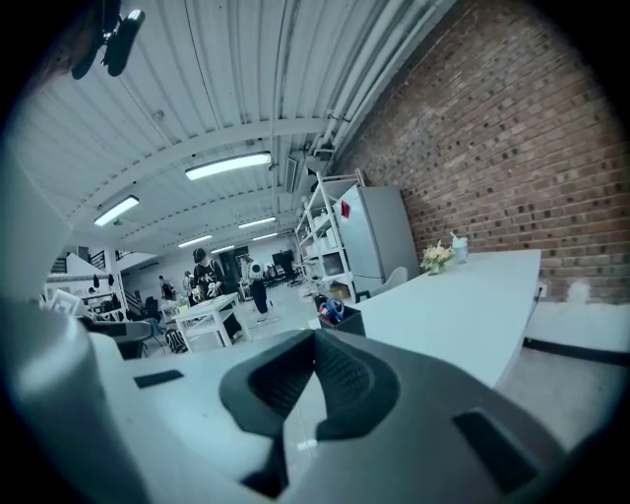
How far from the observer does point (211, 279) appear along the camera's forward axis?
196.9 centimetres

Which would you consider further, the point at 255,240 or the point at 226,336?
the point at 255,240

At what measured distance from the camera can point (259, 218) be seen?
4543 millimetres

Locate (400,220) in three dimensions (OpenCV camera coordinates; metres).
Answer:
(0.832, -0.336, 1.339)

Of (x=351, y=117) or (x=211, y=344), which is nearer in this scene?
(x=351, y=117)

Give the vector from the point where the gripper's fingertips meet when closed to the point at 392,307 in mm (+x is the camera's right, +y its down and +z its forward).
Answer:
(327, 172, 458)

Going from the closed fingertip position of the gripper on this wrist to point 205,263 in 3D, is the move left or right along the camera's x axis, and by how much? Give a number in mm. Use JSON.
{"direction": "left", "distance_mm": 1662}

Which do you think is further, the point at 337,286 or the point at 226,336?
the point at 337,286

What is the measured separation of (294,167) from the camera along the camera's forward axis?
2435mm

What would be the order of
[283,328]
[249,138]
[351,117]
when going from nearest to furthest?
[351,117], [249,138], [283,328]

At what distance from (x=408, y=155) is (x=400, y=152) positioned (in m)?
0.115

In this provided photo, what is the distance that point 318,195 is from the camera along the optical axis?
6.761 ft

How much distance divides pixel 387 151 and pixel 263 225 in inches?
163.71

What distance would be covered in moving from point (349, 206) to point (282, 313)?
8.484 ft

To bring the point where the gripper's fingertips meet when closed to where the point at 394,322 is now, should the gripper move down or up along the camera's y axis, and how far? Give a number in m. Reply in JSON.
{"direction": "down", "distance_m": 0.187}

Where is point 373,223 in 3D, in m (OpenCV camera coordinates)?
(0.501, -0.261, 1.232)

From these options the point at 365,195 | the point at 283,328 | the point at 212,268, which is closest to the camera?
the point at 365,195

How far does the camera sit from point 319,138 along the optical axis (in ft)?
6.213

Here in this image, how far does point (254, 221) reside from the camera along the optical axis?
4.321 metres

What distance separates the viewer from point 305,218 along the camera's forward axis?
124.19 inches

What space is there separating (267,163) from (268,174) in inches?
14.94

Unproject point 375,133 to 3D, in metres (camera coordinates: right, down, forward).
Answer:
(0.727, -1.473, 1.452)

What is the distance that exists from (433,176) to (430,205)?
0.856 feet

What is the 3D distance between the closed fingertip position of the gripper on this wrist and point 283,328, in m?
2.513

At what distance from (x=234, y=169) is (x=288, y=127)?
1.354 m

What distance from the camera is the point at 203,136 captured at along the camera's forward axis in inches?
53.61

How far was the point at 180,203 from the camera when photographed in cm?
256.9
